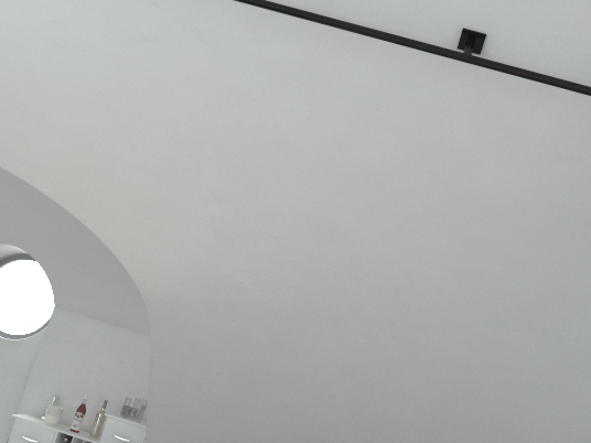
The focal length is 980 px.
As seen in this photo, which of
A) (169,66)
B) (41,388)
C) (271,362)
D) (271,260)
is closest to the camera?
(169,66)

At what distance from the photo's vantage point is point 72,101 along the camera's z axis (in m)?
5.64

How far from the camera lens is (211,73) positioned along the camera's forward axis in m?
5.23

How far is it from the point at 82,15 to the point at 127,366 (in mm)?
4413

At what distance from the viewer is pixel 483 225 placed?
17.7 feet

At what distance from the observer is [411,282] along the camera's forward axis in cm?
585

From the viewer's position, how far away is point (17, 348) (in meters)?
9.10

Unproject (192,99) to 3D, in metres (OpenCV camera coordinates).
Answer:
(-0.57, -0.67, 5.38)

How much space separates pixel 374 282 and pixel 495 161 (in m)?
1.23

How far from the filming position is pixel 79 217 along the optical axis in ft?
20.6

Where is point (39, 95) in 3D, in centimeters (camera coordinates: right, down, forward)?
(-149, -73, 567)

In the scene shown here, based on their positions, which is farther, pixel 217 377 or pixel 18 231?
pixel 18 231

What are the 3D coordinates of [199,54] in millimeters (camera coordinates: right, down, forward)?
(-512, -888, 5165)

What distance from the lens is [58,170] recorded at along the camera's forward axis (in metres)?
6.04

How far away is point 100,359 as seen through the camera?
8.91 m

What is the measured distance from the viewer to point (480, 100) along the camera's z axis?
192 inches

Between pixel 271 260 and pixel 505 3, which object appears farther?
pixel 271 260

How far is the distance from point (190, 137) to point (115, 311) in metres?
3.67

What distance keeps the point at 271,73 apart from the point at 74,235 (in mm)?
3864

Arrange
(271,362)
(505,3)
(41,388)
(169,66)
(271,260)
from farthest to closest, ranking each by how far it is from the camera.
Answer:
(41,388) → (271,362) → (271,260) → (169,66) → (505,3)

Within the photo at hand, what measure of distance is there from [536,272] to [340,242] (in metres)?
1.14

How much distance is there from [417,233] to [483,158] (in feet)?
2.25

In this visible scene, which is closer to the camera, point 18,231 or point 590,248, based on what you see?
point 590,248
